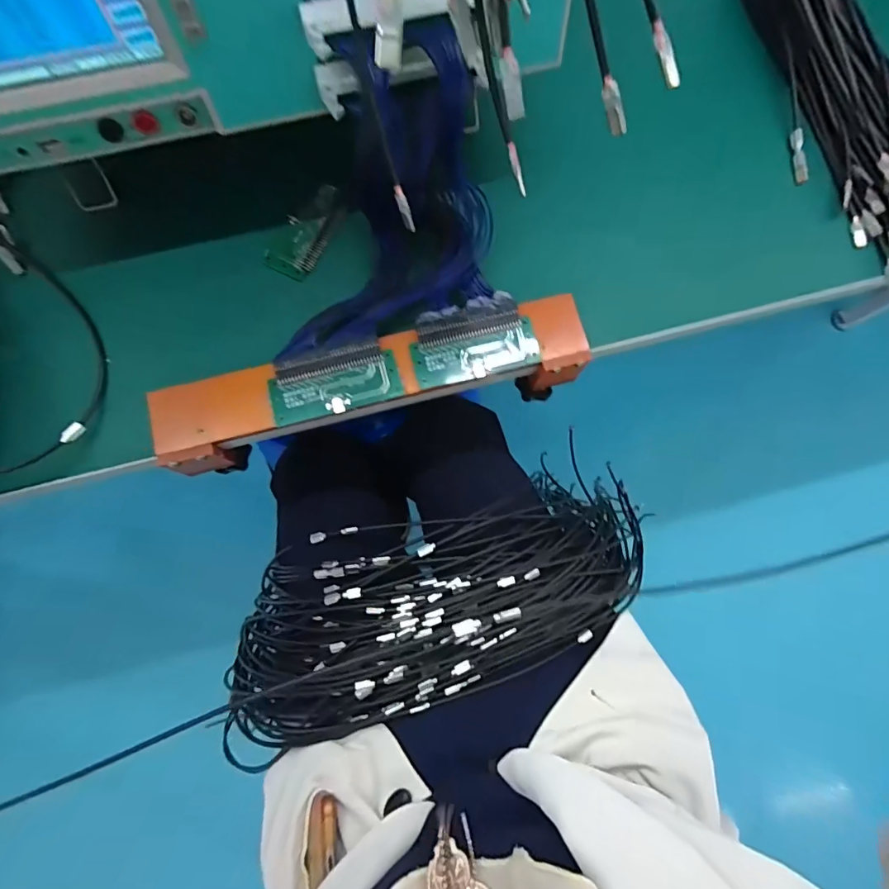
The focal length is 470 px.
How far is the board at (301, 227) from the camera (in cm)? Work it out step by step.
Edge pixels: (336, 186), (280, 273)
Real span ~ 8.5 cm
Apparent span = sqrt((336 - 280)**2 + (273 - 186)**2) = 103 px
Distance from the camera = focal length * real span / apparent span = 470 * 8.5 / 103 = 38.8 cm
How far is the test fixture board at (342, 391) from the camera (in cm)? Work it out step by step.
Edge pixels: (153, 440), (585, 337)
Real span ~ 35.6 cm
Apparent span = sqrt((585 - 153)**2 + (440 - 337)**2) = 444 px
Distance from the camera = focal length * real span / apparent span = 470 * 35.6 / 444 = 37.7 cm
